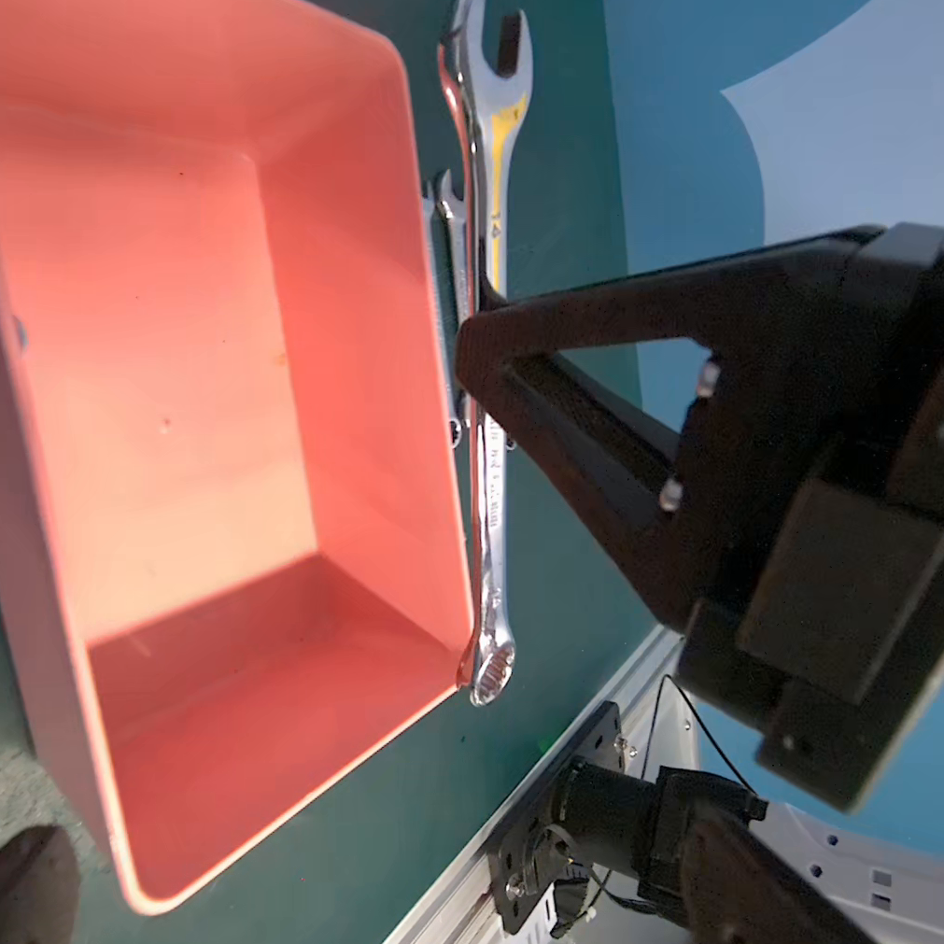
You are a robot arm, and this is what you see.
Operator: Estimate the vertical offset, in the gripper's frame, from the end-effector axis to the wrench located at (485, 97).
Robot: 9.0cm up
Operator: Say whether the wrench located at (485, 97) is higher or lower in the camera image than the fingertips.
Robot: Higher
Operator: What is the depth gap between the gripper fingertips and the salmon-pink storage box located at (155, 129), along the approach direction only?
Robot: 20.4cm
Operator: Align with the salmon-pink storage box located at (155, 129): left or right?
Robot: Left
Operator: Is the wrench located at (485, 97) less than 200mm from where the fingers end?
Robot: Yes
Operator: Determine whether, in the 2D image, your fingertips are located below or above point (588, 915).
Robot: Above
